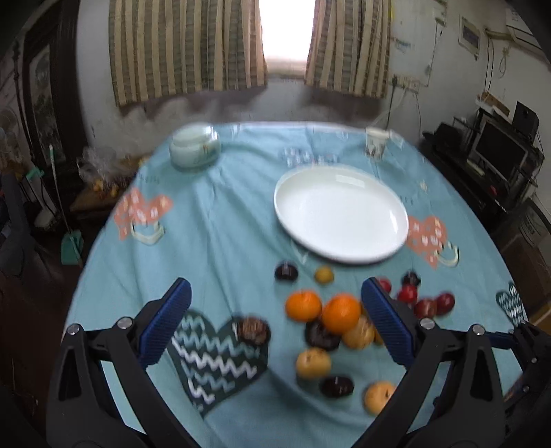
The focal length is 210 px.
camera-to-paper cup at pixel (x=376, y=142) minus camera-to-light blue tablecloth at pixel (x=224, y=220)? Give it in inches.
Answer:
It's 5.8 inches farther away.
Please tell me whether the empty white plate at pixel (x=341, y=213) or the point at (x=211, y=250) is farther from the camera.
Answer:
The empty white plate at pixel (x=341, y=213) is further.
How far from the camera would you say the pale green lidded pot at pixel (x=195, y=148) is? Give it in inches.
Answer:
It's 17.6 inches away.
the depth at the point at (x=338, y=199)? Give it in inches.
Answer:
The point at (x=338, y=199) sits about 16.4 inches away.
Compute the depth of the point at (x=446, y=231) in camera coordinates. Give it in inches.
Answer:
It's 14.1 inches away.
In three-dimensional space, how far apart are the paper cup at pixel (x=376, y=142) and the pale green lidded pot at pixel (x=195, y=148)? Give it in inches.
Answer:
approx 18.7 inches
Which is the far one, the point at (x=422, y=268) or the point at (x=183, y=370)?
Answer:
It would be the point at (x=422, y=268).
